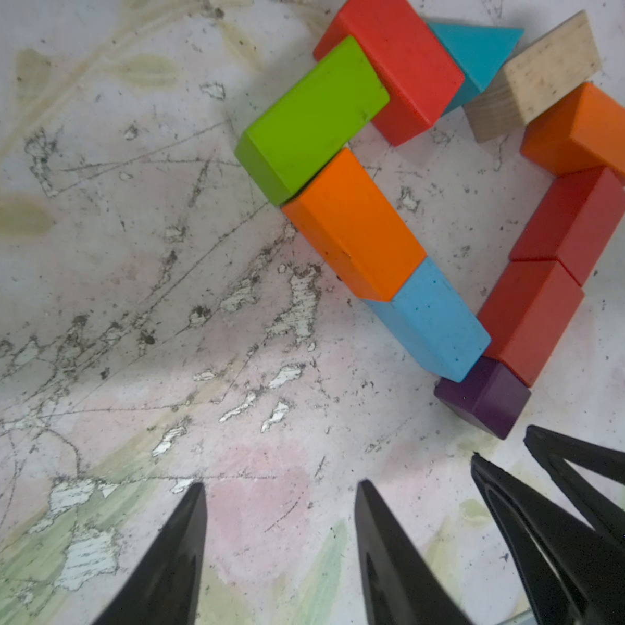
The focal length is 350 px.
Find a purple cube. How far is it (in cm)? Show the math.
Pixel: (488, 398)
Opposite edges: (465, 420), (501, 363)
Apparent span = √((501 - 465)² + (420 - 363)²) = 67 px
True span ≈ 3.3 cm
Depth = focal length × true span / apparent span = 350 × 3.3 / 67 = 17.2 cm
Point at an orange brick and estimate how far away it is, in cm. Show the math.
Pixel: (342, 213)
Opposite edges: (313, 178), (404, 282)
Apparent span = √((404 - 313)² + (282 - 178)²) = 138 px
True span ≈ 5.9 cm
Depth = focal length × true span / apparent span = 350 × 5.9 / 138 = 15.0 cm
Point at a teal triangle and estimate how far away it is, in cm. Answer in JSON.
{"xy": [481, 46], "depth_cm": 15.9}
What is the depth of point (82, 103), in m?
0.14
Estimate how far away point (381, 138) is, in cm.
18.2
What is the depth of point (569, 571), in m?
0.12
